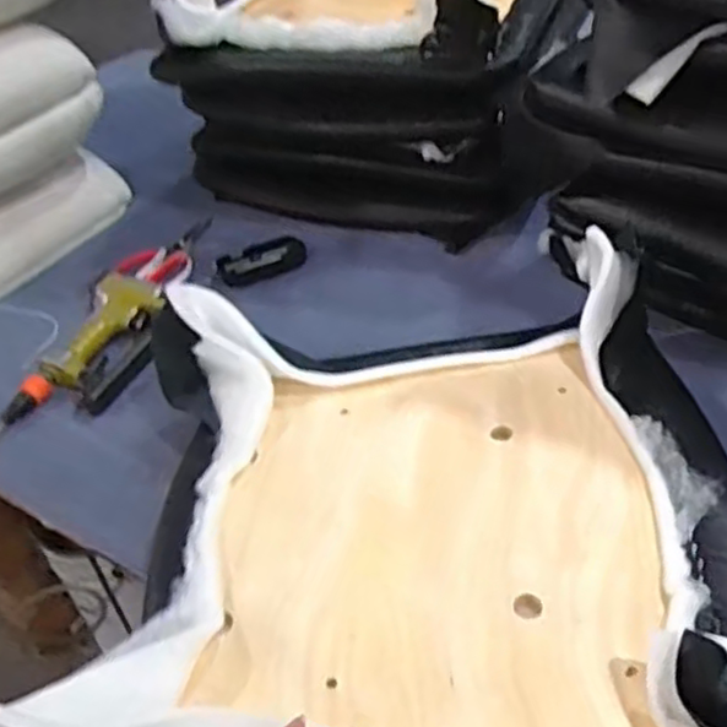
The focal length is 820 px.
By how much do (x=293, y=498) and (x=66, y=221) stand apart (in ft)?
2.232

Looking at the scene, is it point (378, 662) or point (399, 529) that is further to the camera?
point (399, 529)

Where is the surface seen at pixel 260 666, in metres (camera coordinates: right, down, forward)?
(-0.072, 0.211, 0.551)

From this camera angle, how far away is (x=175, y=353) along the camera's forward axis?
0.797 meters

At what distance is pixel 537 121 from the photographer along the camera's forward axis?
82.2 cm

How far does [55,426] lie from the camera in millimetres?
838

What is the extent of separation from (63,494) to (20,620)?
680 millimetres

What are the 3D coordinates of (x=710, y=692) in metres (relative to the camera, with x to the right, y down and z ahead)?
(0.189, 0.180, 0.448)

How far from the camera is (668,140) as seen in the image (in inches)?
29.48

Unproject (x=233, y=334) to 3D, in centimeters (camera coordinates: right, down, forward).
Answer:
(-12.2, -2.7, 75.9)

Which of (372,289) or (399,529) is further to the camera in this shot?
(372,289)

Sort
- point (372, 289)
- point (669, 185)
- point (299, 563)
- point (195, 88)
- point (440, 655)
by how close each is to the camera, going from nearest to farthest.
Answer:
1. point (440, 655)
2. point (299, 563)
3. point (669, 185)
4. point (372, 289)
5. point (195, 88)

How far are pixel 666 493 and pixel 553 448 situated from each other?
0.320 feet

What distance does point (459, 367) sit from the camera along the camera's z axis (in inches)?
30.22

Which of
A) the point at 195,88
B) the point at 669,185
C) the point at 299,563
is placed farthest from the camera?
the point at 195,88

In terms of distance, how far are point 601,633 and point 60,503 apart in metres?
0.542

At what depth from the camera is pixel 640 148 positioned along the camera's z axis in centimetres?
77.2

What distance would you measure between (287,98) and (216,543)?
614 mm

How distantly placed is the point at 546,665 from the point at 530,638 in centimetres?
2.1

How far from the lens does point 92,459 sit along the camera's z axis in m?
0.824

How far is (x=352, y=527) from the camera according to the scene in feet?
2.078

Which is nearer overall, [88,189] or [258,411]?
[258,411]

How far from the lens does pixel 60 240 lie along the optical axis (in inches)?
45.10
